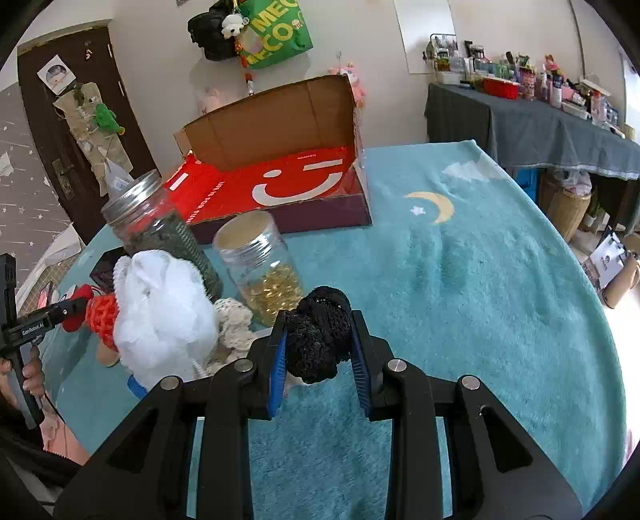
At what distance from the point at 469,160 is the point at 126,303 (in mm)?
435

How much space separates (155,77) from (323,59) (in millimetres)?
1093

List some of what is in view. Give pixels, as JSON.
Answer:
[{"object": "black mesh ball", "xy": [317, 334]}]

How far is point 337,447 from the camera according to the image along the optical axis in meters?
0.105

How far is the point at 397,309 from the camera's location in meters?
0.165

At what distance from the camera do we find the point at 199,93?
111.0cm

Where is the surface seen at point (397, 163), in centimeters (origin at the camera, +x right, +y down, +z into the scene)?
(12.0, -13.9, 34.2)

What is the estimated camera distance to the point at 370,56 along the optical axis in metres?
0.906

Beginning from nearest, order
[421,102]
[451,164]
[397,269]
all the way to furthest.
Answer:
[397,269] → [451,164] → [421,102]

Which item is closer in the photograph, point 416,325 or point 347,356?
point 347,356

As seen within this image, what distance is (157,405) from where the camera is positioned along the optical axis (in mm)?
50

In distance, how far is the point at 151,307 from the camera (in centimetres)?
11.4

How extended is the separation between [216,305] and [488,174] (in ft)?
1.160

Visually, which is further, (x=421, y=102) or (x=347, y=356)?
(x=421, y=102)

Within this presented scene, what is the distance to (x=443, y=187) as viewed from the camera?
0.870 ft

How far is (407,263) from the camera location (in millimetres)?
194

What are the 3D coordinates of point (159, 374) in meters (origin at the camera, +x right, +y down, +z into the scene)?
(-0.089, 0.067, 0.106)

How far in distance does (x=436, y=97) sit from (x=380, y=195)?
39.28 inches
